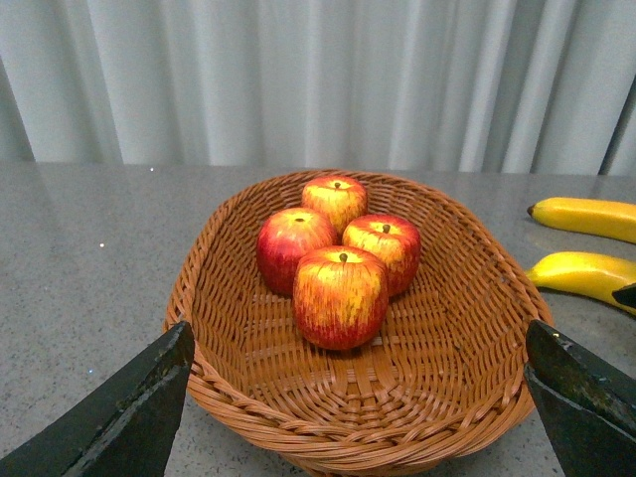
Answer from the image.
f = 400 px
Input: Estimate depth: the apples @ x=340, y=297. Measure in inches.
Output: That's 9.9 inches.
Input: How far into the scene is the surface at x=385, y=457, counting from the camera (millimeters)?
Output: About 154 millimeters from the camera.
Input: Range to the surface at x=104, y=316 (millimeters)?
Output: I'd estimate 330 millimeters.
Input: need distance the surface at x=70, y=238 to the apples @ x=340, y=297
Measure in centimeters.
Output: Straight line: 35.5 centimeters.
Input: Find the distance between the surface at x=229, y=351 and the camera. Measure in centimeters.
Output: Maybe 25.9 centimeters.
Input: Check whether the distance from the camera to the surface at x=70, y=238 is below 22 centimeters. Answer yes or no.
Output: no
